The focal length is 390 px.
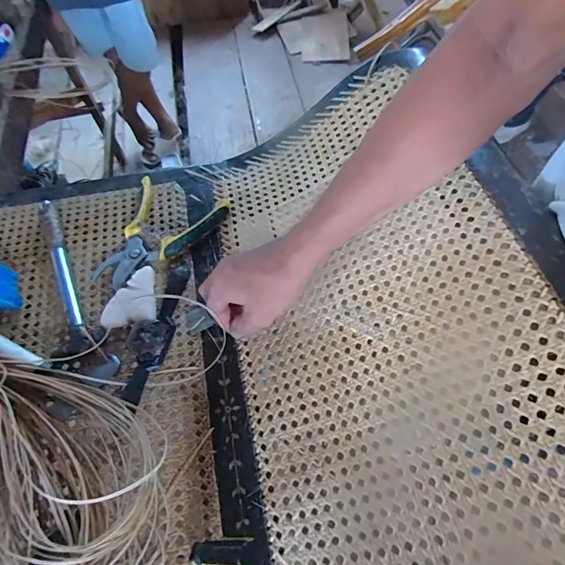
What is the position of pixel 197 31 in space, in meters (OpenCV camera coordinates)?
(-0.450, -1.322, 2.029)

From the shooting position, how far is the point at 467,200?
38.2cm

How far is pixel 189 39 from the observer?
1977mm

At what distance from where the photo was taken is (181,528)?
0.357 metres

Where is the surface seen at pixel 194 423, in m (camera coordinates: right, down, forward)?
(-0.092, 0.148, 0.405)

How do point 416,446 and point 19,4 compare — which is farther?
point 19,4

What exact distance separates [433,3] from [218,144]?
918 mm

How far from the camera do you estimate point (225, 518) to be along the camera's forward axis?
1.191 ft

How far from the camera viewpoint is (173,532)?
355mm

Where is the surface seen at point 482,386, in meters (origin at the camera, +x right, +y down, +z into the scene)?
(0.167, 0.086, 0.322)

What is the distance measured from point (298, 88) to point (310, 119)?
1.392m

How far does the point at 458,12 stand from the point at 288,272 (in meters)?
1.291

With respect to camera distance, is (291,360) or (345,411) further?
(291,360)

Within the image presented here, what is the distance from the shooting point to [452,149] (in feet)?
1.026

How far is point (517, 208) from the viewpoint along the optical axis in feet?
1.219

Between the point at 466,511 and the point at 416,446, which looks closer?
the point at 466,511

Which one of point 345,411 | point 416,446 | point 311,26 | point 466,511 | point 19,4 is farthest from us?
point 311,26

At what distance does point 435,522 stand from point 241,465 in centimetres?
18.2

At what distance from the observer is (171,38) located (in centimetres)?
202.1

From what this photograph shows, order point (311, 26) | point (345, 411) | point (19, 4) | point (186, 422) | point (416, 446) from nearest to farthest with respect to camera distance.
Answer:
1. point (416, 446)
2. point (345, 411)
3. point (186, 422)
4. point (19, 4)
5. point (311, 26)

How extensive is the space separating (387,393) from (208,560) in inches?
8.04

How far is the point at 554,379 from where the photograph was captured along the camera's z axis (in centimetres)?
29.8

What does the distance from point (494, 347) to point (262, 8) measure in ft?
7.506
